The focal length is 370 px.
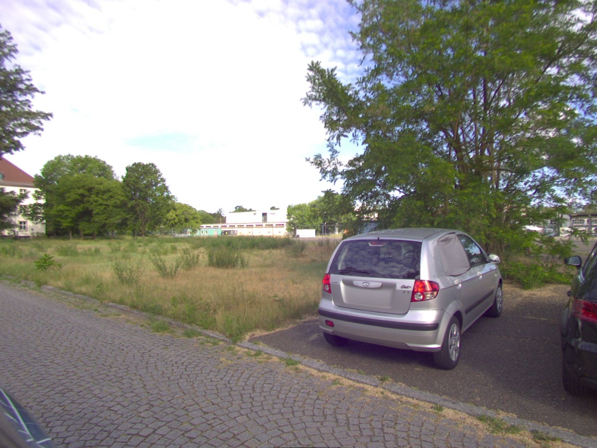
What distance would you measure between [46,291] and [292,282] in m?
6.76

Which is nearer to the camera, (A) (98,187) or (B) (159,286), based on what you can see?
(B) (159,286)

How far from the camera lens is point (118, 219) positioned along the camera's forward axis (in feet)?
171

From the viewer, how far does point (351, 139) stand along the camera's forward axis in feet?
29.3

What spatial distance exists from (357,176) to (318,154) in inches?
54.0

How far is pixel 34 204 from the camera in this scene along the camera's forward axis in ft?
251

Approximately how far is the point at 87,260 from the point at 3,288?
26.0 ft

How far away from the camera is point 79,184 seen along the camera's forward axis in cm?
6235

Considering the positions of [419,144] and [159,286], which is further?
[159,286]

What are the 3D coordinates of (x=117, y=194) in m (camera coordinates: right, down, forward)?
(-24.91, -3.96, 52.03)

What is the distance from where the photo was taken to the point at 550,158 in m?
9.63

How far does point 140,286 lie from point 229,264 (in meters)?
4.65

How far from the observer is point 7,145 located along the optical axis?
5003cm

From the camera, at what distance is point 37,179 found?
78315 millimetres

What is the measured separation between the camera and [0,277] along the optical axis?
13825 millimetres

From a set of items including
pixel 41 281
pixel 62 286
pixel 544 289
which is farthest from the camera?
pixel 41 281

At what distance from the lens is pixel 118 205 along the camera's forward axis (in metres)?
57.9

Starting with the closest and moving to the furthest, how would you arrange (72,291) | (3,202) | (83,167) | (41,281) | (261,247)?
(72,291)
(41,281)
(261,247)
(3,202)
(83,167)

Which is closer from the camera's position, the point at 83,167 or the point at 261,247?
the point at 261,247

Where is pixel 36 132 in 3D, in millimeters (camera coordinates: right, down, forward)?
(-38086, -12902, 55301)

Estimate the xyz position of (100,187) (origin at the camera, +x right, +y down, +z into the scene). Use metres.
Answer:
(-32.47, -5.91, 62.29)

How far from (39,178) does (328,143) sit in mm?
85951

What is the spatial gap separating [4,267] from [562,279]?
18907 mm
